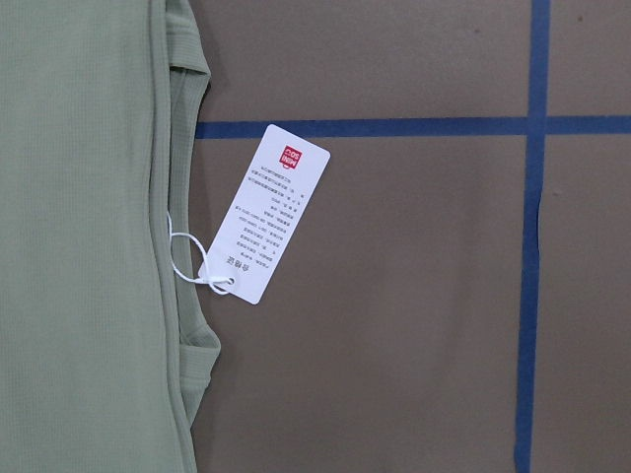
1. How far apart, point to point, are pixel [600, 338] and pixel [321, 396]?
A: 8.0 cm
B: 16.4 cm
B
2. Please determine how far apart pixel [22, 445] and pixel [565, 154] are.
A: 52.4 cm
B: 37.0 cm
B
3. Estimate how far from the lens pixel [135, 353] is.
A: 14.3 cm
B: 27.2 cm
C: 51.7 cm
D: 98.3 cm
B
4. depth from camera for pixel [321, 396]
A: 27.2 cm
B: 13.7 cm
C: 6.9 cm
A
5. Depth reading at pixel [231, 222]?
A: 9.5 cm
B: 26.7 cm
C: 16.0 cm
B
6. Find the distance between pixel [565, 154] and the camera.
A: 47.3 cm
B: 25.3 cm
B
